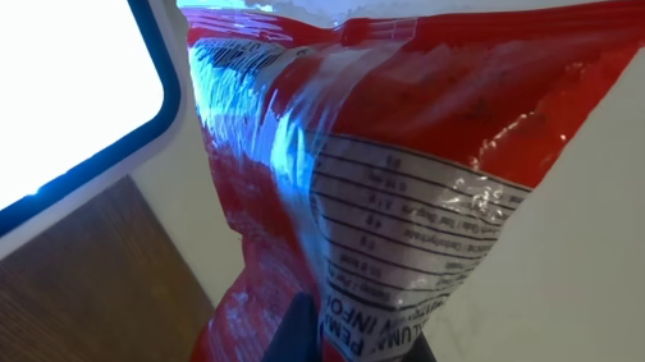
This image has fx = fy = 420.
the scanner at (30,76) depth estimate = 122 mm
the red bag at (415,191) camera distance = 62 mm
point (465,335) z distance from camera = 298 mm
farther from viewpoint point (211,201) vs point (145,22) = Point (211,201)
